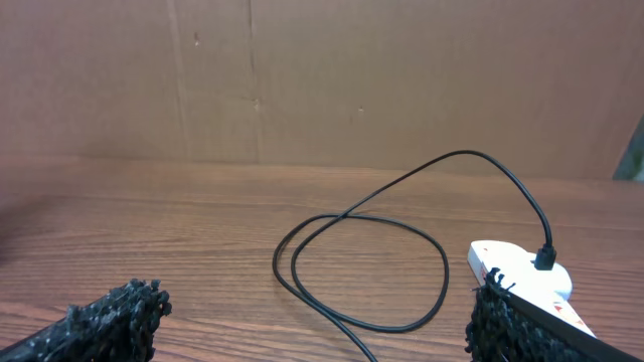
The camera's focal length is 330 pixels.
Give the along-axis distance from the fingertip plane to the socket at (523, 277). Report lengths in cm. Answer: 15.4 cm
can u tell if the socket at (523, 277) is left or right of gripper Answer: Right
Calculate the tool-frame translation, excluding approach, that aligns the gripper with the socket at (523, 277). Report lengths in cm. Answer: Right by 18.0 cm, then down by 12.6 cm
